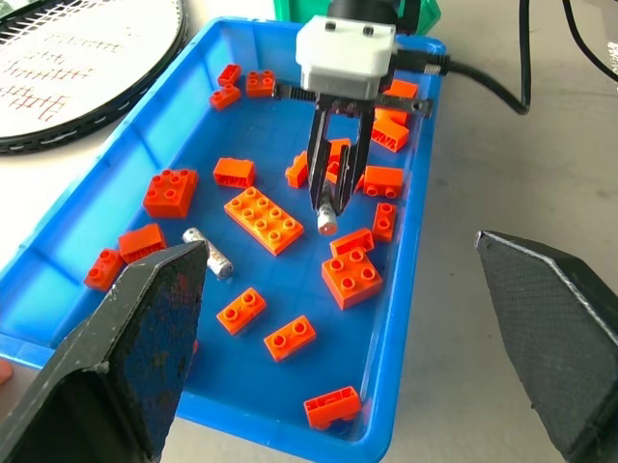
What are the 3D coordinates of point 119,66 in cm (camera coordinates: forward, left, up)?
(42.9, 21.8, 19.2)

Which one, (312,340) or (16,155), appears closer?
(312,340)

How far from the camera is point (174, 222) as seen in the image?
0.300 metres

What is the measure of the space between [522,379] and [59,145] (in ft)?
1.396

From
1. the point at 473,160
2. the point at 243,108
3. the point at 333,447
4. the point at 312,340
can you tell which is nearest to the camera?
the point at 333,447

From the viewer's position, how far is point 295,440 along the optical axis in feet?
0.534

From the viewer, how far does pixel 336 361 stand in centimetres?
23.3

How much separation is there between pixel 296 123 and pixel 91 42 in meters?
0.307

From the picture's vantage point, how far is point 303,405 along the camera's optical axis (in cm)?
21.9

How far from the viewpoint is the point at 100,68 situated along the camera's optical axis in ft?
1.410

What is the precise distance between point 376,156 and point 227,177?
12.8cm

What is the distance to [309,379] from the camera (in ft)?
0.748

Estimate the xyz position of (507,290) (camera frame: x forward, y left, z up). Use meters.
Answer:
(0.087, -0.045, -0.013)

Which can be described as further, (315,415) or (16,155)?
(16,155)

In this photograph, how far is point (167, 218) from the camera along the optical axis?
30.2 cm

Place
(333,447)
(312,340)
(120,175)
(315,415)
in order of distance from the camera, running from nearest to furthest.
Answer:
(333,447) → (315,415) → (312,340) → (120,175)

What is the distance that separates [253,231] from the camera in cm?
28.1

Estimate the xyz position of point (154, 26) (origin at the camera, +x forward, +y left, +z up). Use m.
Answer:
(0.475, 0.197, 0.263)

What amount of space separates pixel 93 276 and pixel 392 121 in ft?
0.888

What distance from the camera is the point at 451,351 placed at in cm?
24.0

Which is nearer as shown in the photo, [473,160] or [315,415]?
[315,415]

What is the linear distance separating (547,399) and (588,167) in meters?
0.334

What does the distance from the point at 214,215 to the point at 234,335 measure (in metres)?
0.102
